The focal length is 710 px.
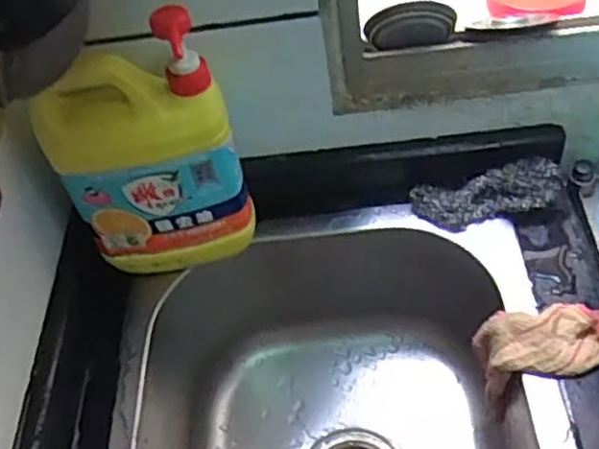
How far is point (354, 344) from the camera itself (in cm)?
81.7

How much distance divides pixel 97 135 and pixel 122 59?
0.06 metres

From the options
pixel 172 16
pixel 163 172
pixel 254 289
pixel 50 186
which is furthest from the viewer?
pixel 254 289

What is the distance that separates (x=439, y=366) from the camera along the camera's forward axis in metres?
0.79

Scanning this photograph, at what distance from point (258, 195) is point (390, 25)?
20.8 centimetres

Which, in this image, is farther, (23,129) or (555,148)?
(555,148)

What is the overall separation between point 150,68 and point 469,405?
1.537 feet

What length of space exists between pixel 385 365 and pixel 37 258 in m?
0.39

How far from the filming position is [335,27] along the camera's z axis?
0.60 meters

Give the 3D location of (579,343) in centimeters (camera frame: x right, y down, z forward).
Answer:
(22.9, 9.8, 57.1)

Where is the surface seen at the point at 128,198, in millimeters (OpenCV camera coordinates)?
(-142, -22, 599)

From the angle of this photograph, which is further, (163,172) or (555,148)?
(555,148)

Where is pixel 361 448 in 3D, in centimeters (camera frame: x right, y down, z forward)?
(6.6, 23.9, 75.5)

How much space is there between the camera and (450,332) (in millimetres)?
793

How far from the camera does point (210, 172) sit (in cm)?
59.3

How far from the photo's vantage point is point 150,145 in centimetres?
55.9

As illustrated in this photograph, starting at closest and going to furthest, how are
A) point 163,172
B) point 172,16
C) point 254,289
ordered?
point 172,16, point 163,172, point 254,289

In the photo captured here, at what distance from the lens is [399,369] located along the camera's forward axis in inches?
31.52

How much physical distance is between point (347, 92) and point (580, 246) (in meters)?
0.26

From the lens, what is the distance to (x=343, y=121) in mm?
667

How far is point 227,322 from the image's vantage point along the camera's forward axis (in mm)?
799

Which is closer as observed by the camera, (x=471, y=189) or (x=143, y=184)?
(x=143, y=184)

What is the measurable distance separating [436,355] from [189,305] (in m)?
0.28
